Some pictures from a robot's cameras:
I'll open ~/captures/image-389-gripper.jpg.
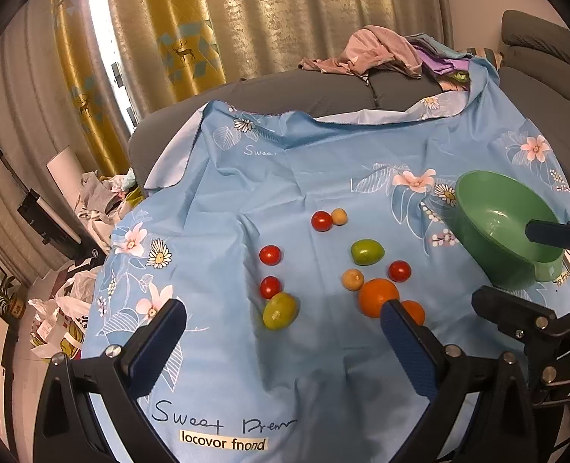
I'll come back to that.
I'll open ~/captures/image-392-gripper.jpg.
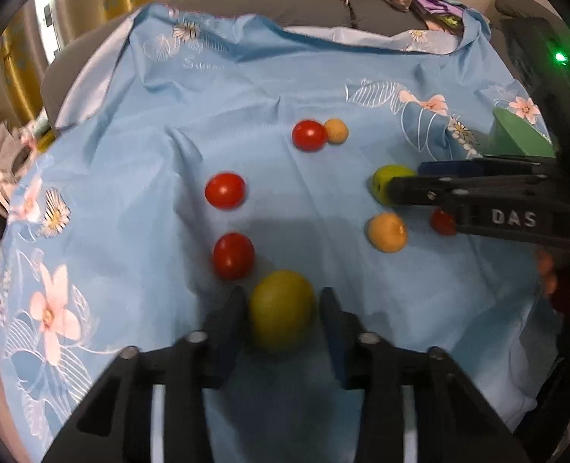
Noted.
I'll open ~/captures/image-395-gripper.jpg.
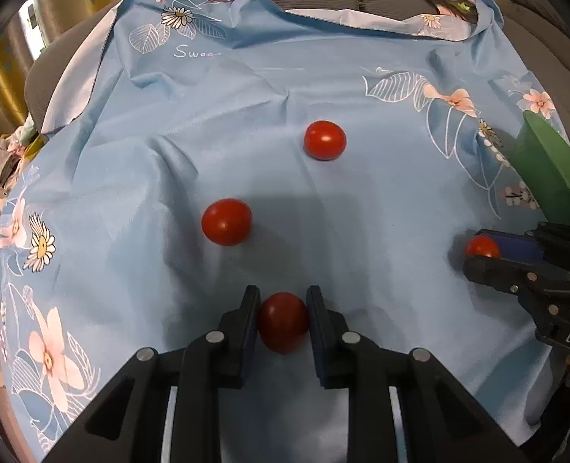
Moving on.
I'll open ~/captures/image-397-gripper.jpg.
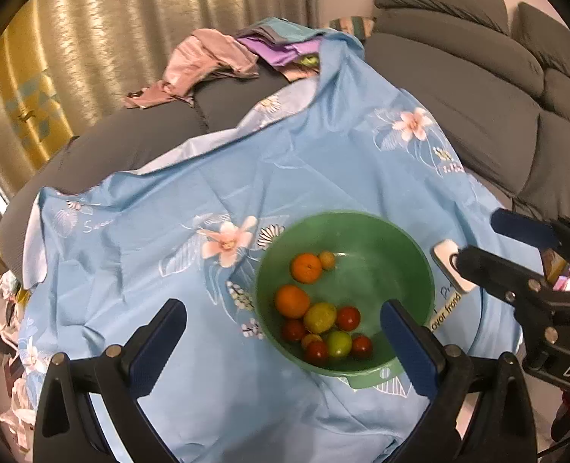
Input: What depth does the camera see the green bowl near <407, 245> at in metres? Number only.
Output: 0.262
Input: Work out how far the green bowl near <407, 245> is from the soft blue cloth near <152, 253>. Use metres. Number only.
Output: 0.411
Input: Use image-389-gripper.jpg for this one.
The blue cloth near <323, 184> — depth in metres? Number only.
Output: 0.405
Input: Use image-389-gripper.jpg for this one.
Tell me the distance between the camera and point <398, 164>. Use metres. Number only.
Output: 0.436
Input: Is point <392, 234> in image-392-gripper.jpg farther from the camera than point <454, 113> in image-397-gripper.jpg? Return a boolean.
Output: False
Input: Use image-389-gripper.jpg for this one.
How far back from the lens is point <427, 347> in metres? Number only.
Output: 0.065
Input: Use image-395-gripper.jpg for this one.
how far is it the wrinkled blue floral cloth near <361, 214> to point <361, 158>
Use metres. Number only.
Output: 0.053
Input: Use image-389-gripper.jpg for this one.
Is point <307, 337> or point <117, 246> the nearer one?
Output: point <307, 337>
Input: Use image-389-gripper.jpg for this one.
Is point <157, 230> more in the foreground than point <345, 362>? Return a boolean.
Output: False
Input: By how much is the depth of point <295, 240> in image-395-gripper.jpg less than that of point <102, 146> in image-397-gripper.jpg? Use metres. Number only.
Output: 0.277
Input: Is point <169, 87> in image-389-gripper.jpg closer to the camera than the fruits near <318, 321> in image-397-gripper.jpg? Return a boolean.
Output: False
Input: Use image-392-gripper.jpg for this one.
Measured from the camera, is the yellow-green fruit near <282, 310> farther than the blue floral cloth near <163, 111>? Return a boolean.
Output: False
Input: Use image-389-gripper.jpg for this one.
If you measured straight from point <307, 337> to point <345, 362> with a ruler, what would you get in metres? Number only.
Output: 0.064
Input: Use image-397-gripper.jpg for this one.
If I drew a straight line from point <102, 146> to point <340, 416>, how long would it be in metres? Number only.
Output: 0.706
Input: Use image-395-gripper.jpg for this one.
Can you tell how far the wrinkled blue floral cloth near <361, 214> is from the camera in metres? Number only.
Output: 0.150
